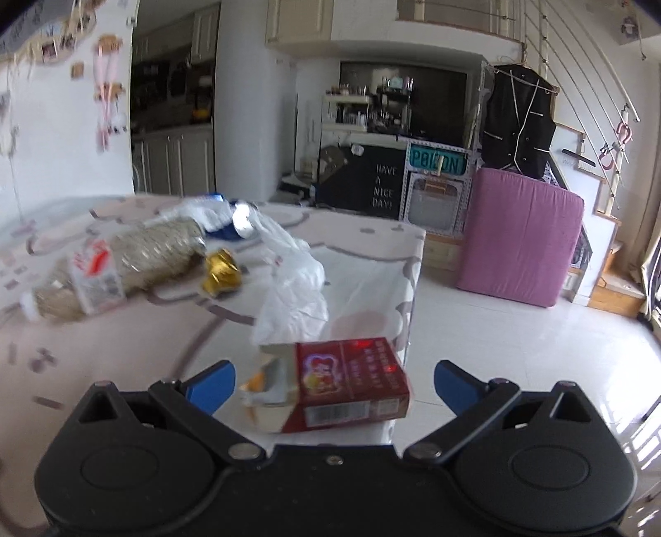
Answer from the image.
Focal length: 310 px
In the depth comparison of the bottle at pixel (120, 264) and the kitchen counter at pixel (194, 129), the closer one is the bottle.
In the depth comparison of the torn red carton at pixel (343, 384) and the purple cushion block at pixel (521, 236), the closer one is the torn red carton.
In the depth comparison of the spot at (158, 298) and the spot at (498, 186), the closer one is the spot at (158, 298).
In the depth comparison of the spot at (117, 184) and the white tiled floor at pixel (517, 351), the closer one is the spot at (117, 184).
In the depth comparison of the spot at (110, 290) and the spot at (250, 36), the closer one is the spot at (110, 290).
In the depth comparison of the spot at (372, 87) and the spot at (400, 357), the closer one is the spot at (400, 357).
